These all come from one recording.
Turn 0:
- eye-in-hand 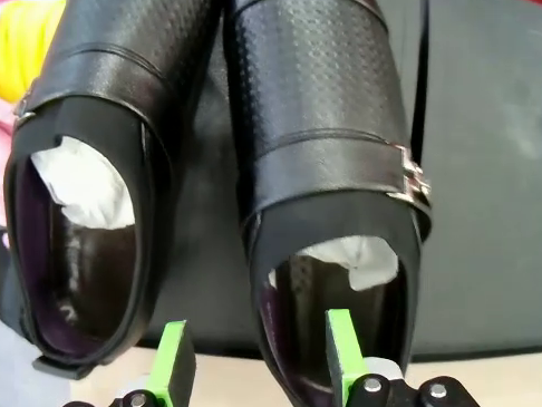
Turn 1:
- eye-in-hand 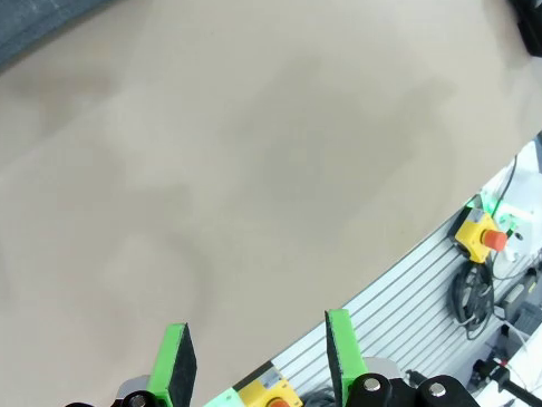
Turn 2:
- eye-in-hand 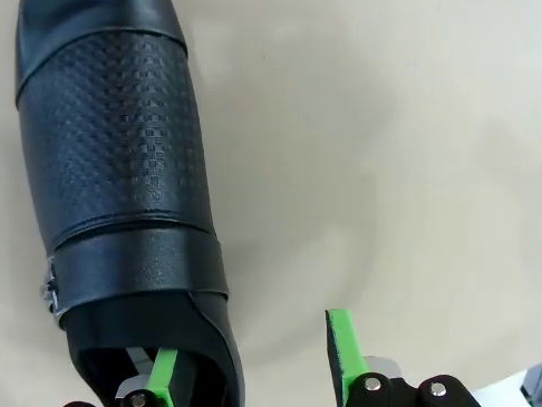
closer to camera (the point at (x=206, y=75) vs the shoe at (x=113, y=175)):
the shoe at (x=113, y=175)
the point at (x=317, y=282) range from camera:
25.1 cm
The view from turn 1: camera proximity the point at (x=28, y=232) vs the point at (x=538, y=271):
the point at (x=28, y=232)
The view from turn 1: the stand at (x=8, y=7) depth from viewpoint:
20.7 cm
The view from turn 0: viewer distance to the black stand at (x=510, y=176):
23.3 cm
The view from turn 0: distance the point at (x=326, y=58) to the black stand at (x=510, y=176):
15.9 cm
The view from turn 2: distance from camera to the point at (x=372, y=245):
24.9 cm
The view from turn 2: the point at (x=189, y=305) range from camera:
13.5 cm
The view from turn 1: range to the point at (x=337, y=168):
42.4 cm
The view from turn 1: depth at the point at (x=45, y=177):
30.2 cm
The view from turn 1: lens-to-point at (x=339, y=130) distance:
41.7 cm
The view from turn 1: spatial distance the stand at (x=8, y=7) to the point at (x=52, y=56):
7.8 cm
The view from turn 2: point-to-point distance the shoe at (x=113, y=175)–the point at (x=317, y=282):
15.4 cm
